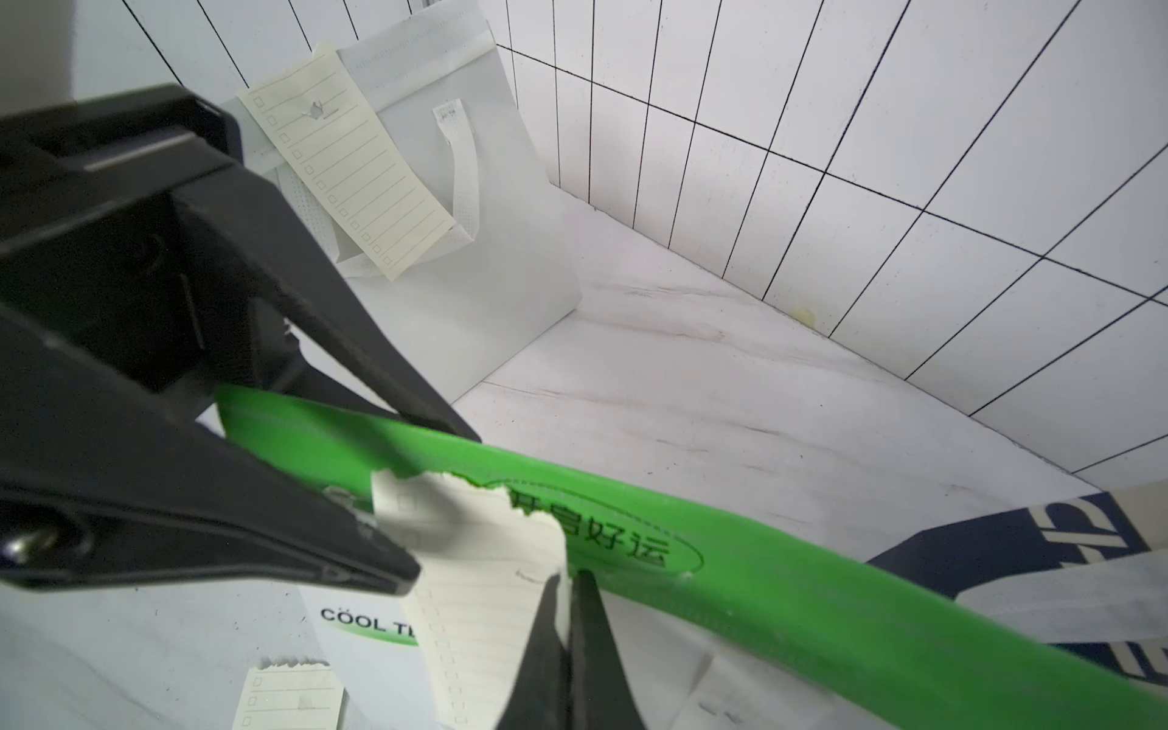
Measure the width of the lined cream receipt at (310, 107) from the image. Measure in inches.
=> About 2.6 in, judging by the image.
